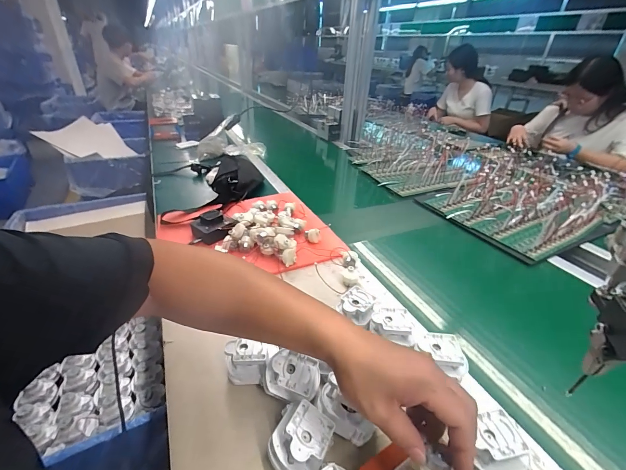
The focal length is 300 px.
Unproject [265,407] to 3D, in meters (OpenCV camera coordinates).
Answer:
(-0.058, 0.212, 0.371)

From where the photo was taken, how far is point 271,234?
61.0 cm

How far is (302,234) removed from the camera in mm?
677

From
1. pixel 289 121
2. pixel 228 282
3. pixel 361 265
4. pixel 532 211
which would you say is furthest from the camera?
pixel 289 121

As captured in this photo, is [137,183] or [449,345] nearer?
[449,345]

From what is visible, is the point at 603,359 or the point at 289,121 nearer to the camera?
the point at 603,359

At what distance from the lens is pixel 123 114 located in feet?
7.89

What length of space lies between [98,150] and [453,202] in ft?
5.79

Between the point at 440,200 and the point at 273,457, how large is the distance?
0.80 m

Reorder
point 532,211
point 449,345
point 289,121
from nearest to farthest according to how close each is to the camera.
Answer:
point 449,345 → point 532,211 → point 289,121

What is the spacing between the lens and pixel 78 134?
1.66 m

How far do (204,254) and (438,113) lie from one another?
8.024 feet

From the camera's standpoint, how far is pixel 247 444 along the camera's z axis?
1.108ft

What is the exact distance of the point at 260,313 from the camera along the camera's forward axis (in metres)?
0.29

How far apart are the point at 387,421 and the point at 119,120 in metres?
2.87

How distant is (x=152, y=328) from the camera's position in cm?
75.3

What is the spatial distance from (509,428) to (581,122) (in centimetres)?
166.1

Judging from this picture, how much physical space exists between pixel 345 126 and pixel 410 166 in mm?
521

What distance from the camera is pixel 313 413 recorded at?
32.7 cm

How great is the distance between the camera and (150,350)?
0.72m

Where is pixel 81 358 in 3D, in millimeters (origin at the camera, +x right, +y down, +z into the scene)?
(-548, 293, 715)

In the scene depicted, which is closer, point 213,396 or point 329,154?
point 213,396

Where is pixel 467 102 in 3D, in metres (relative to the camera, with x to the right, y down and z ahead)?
(1.096, -0.942, 2.144)
